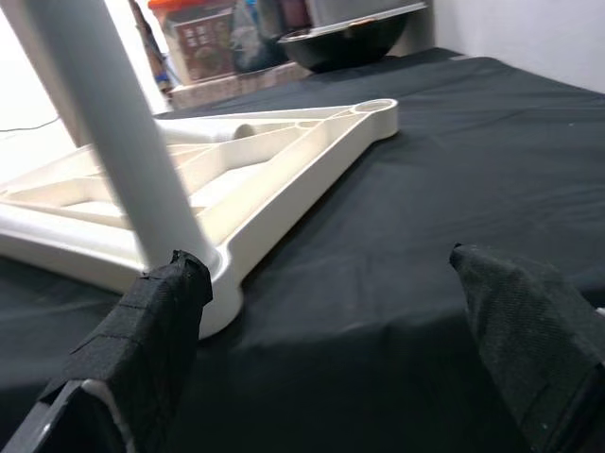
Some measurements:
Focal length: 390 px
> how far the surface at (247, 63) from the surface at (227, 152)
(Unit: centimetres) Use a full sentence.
The straight-line distance between the surface at (247, 63) and the surface at (227, 152) is 84.6 cm.
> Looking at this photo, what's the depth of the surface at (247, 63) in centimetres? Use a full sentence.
The surface at (247, 63) is at a depth of 117.6 cm.
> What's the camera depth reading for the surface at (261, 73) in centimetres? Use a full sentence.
The surface at (261, 73) appears at a camera distance of 117.4 cm.
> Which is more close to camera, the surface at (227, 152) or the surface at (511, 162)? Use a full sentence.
Of the two, the surface at (227, 152) and the surface at (511, 162), the one nearest the camera is the surface at (511, 162).
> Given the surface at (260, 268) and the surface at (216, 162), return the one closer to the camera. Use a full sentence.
Checking the surface at (260, 268) against the surface at (216, 162), the one with less depth is the surface at (260, 268).
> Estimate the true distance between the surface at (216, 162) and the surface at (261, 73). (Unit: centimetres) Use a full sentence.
The Euclidean distance from the surface at (216, 162) to the surface at (261, 73) measures 83.6 cm.
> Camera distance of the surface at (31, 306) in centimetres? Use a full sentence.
The camera is separated from the surface at (31, 306) by 26.2 cm.
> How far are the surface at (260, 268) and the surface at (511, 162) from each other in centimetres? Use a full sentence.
The real-world distance between the surface at (260, 268) and the surface at (511, 162) is approximately 23.2 cm.
